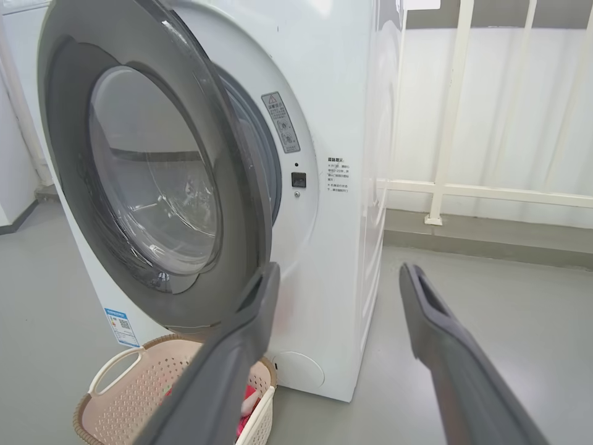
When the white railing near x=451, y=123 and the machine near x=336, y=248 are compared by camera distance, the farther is the white railing.
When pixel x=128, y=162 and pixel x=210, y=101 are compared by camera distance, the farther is pixel x=128, y=162.
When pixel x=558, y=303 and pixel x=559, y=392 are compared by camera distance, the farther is pixel x=558, y=303.
